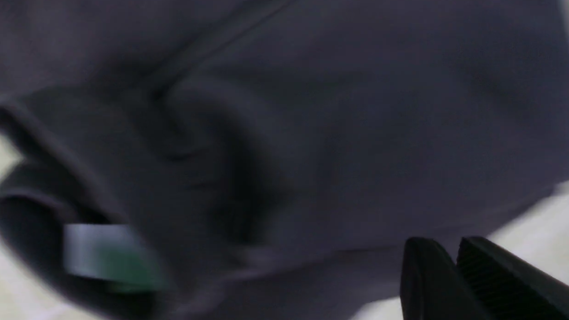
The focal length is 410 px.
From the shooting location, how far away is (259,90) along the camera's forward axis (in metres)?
0.182

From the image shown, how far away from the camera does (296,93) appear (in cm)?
19.0

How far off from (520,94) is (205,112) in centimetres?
17.8

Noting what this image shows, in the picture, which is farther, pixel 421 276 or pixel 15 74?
pixel 15 74

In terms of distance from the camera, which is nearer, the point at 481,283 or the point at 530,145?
the point at 481,283

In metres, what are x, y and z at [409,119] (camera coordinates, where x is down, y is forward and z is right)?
(-0.021, 0.215, 0.065)

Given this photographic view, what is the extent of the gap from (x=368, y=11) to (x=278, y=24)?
0.156 feet

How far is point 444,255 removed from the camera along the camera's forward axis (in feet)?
0.337

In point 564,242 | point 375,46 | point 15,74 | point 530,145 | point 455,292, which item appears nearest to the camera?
point 455,292

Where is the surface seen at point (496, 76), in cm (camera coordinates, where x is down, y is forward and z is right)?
(-4.6, 23.1, 11.8)

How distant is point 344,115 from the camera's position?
198 millimetres

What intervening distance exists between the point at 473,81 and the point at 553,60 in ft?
0.184

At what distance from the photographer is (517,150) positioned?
23.4 cm

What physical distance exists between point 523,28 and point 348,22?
11.0 cm

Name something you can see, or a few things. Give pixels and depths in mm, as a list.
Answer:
- shirt (360,108): 203 mm

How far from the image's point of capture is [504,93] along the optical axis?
0.233 metres

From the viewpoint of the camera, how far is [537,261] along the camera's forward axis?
0.934 ft

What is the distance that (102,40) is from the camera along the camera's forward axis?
0.168m
